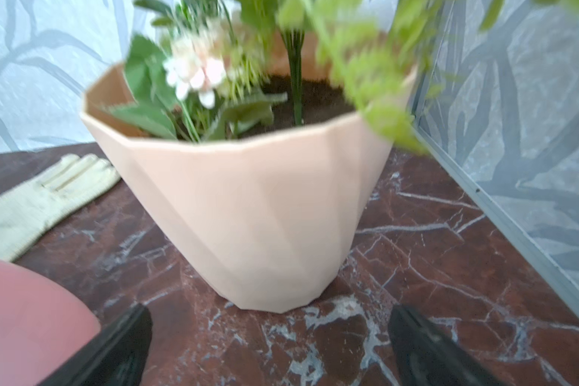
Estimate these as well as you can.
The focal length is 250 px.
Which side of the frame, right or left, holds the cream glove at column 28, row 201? left
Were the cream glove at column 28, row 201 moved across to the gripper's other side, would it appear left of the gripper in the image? no
